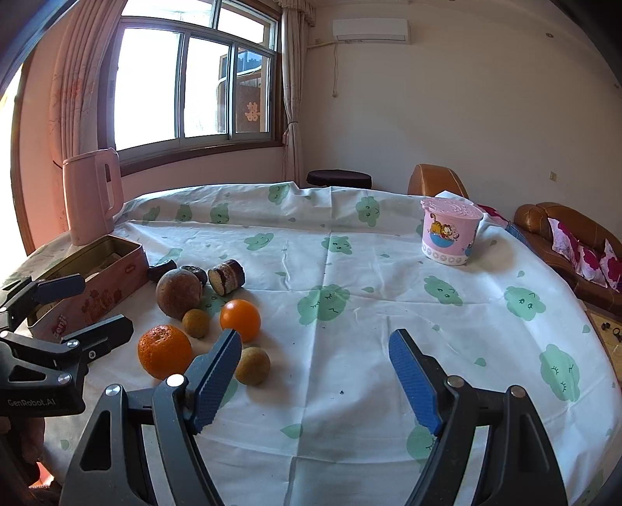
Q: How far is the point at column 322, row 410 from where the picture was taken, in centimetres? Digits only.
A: 13.9
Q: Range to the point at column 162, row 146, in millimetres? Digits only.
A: 1144
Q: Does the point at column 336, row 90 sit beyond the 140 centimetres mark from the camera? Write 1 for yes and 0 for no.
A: 1
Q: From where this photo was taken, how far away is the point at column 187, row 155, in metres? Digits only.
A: 1.296
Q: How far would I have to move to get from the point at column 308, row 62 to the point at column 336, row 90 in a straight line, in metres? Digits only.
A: 0.515
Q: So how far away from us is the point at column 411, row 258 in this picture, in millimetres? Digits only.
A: 341
